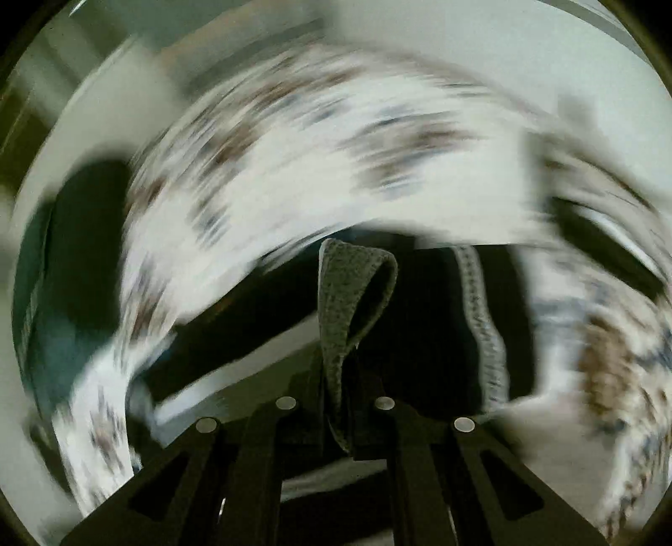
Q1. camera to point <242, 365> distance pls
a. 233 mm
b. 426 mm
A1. a. 233 mm

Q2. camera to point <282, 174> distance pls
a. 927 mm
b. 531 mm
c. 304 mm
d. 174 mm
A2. c. 304 mm

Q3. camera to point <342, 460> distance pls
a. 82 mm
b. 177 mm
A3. b. 177 mm

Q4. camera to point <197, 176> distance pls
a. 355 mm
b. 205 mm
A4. a. 355 mm

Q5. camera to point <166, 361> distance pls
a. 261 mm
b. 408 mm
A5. a. 261 mm

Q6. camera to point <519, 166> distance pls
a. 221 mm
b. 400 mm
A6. a. 221 mm

